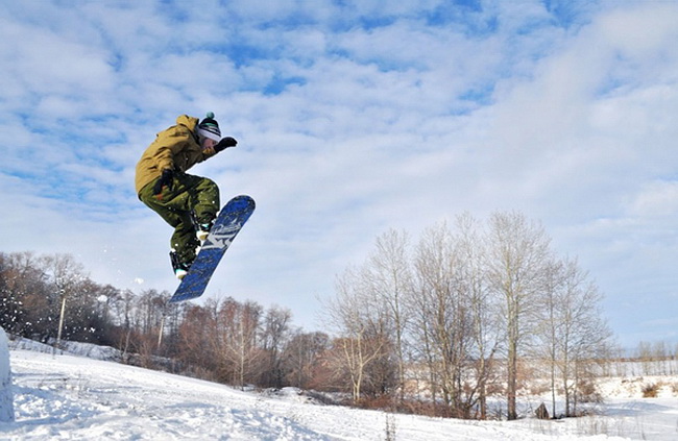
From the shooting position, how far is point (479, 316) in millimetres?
26141

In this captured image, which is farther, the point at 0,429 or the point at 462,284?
the point at 462,284

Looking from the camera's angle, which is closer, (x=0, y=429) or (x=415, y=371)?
(x=0, y=429)

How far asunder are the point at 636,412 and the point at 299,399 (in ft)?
63.3

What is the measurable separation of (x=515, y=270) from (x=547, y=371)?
5829mm

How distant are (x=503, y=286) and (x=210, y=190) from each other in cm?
2383

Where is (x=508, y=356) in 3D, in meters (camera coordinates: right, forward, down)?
(9.19, 24.95, 7.36)

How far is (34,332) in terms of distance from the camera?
4088cm

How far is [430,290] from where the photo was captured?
27.4 meters

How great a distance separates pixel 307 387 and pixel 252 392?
381 centimetres

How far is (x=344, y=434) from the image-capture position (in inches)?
423

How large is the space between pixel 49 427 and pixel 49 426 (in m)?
0.07

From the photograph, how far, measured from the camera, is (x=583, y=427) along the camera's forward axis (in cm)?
1845

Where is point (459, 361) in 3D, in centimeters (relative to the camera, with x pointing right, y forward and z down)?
(655, 2500, 765)

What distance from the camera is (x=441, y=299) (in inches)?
1053

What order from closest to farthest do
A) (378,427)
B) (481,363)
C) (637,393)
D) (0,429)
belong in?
(0,429)
(378,427)
(481,363)
(637,393)

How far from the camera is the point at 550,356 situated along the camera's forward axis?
2612 centimetres

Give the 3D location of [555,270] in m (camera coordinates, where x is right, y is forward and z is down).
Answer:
(12.76, 27.12, 2.95)

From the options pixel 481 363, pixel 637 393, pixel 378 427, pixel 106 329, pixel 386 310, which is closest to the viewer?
pixel 378 427

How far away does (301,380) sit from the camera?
4541 cm

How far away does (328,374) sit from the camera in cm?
2930

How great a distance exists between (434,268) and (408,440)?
17.2 m

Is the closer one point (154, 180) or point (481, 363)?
point (154, 180)
